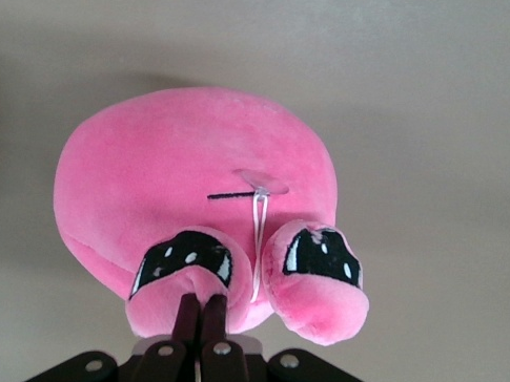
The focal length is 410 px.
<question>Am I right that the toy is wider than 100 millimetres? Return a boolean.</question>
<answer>true</answer>
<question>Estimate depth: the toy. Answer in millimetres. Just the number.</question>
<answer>216</answer>
